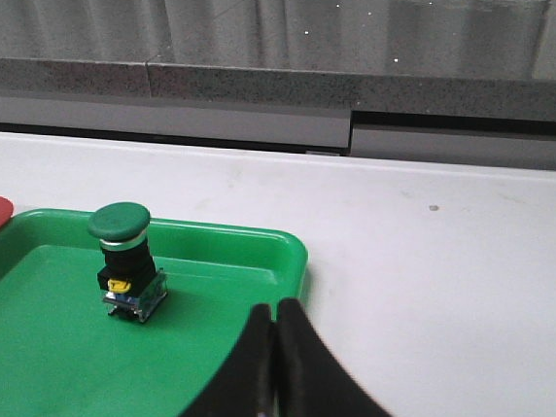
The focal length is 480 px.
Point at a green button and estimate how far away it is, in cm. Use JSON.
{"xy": [120, 221], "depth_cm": 30.1}
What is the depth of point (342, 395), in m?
0.07
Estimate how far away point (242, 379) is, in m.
0.08
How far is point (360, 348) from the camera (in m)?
0.31
